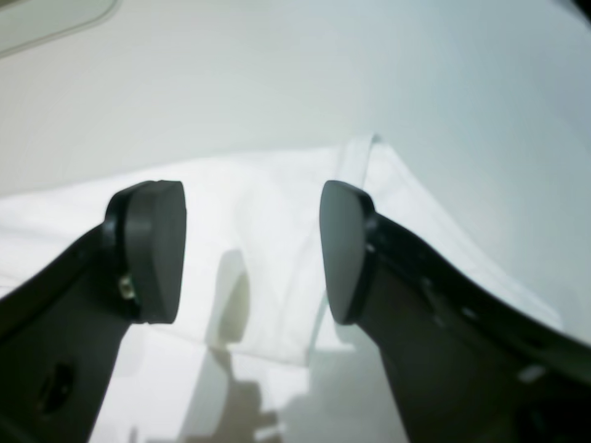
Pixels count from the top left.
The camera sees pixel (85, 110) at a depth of 0.261 metres.
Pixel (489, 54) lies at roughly 0.219 metres from the camera.
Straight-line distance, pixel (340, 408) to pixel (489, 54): 0.227 metres.
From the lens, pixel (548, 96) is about 0.206 metres away.
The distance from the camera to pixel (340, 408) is 0.174 metres.
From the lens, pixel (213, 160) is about 0.231 metres away.
